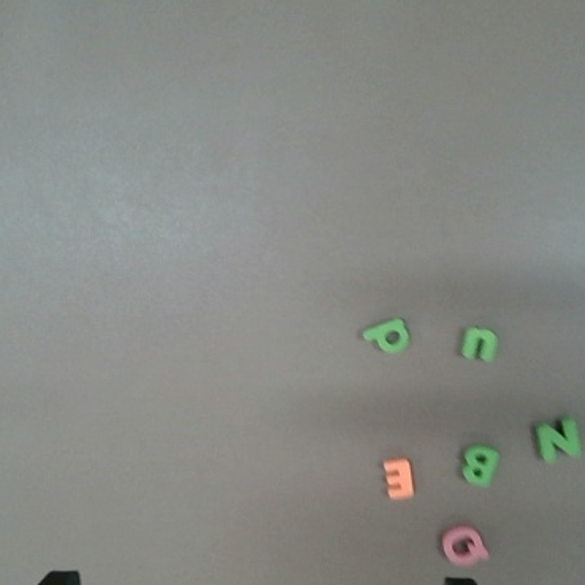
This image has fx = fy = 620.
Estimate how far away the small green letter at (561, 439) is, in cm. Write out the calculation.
Actual size ≈ 3.4 cm
Opposite edges: (536, 444), (578, 436)
Size in pixels = √((578 − 536)² + (444 − 436)²) = 43 px
Depth = focal length × actual size ÷ size in pixels = 620 × 3.4 ÷ 43 = 49.0 cm
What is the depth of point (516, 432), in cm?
50.1
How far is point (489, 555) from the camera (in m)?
0.523
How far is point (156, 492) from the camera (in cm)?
51.8
